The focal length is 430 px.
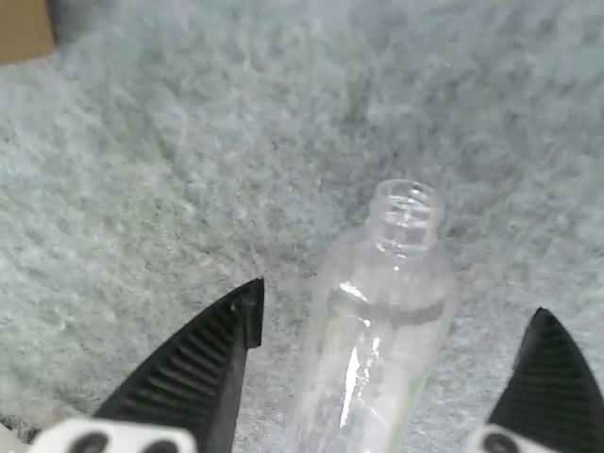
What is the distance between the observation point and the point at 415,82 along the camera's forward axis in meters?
0.119

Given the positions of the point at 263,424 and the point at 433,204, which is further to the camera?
the point at 263,424

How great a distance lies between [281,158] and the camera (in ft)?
0.440

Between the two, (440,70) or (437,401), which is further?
(437,401)

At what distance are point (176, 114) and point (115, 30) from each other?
0.027 meters

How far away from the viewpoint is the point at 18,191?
15.1 cm

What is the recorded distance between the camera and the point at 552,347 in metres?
0.098

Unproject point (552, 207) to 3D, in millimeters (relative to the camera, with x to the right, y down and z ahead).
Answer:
(79, -5, 133)

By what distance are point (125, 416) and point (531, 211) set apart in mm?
125

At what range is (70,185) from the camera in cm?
14.8

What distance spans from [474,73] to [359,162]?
0.129 feet

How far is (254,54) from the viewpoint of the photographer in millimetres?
120

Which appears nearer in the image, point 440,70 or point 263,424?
point 440,70

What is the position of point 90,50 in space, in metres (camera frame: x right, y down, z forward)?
(-0.060, -0.050, 0.124)

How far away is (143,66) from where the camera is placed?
12.5 cm

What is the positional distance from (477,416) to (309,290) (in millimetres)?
97

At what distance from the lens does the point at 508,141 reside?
0.124 m

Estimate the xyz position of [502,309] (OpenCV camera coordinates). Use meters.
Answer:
(0.073, 0.030, 0.155)

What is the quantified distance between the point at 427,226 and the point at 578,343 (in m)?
0.078

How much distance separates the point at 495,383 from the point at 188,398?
0.137 meters

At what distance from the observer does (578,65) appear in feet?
0.369
